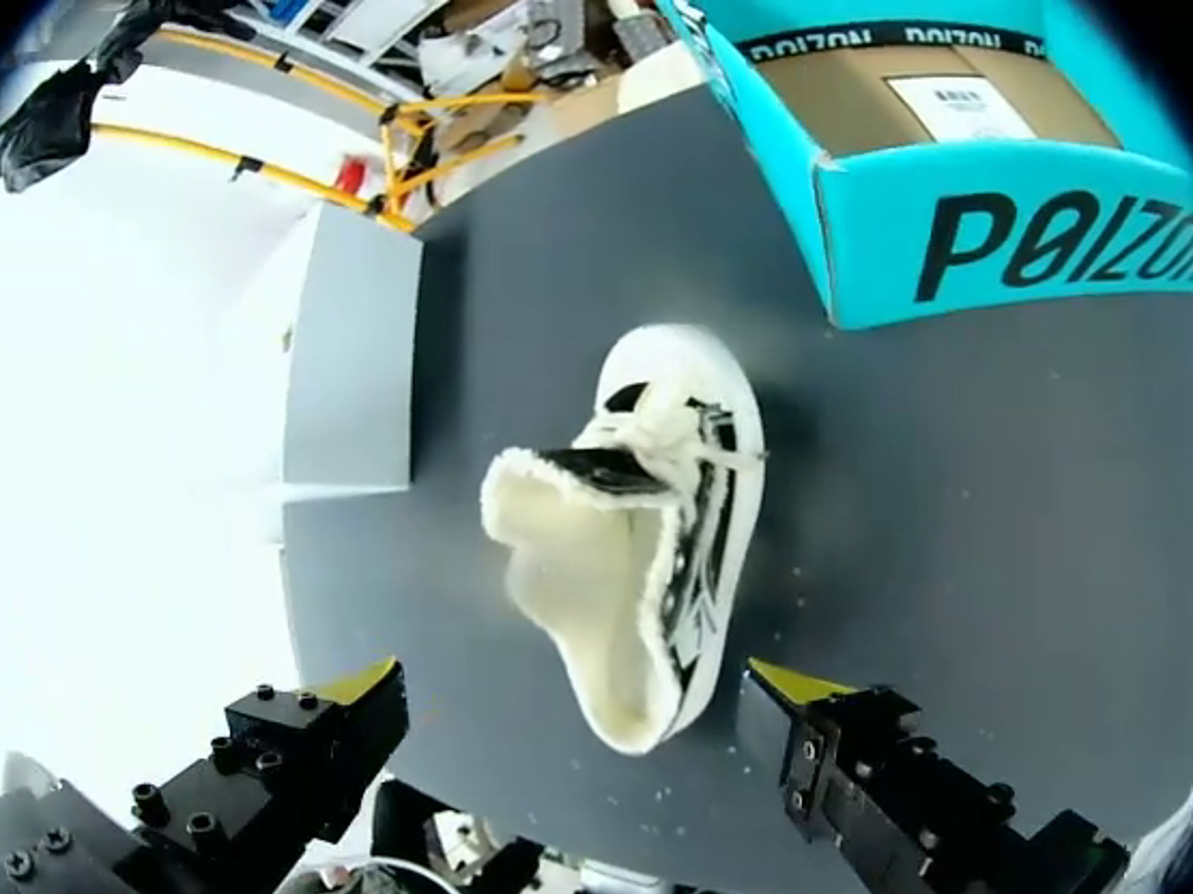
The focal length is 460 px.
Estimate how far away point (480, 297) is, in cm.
38.6
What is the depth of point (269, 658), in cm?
126.8
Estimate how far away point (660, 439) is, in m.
0.205
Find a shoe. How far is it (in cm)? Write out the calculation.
Pixel: (624, 525)
Edges: (523, 613), (761, 466)
Span in pixels = √((761 − 523)² + (613 − 466)²) = 280 px
Physical span ≈ 15.4 cm
Depth = focal length × physical span ÷ span in pixels = 460 × 15.4 ÷ 280 = 25.3 cm
